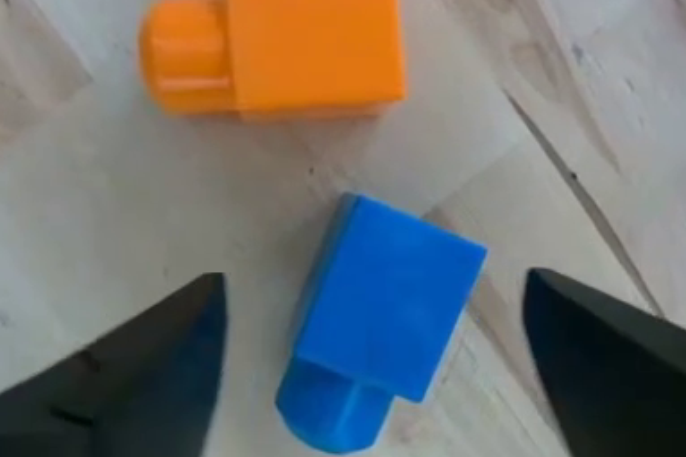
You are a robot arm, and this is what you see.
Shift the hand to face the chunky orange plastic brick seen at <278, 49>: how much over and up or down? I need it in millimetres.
left 23 millimeters / up 43 millimeters
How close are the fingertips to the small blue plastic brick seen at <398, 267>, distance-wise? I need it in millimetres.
approx. 19 millimeters
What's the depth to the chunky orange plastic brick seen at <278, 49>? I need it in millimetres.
approx. 125 millimeters
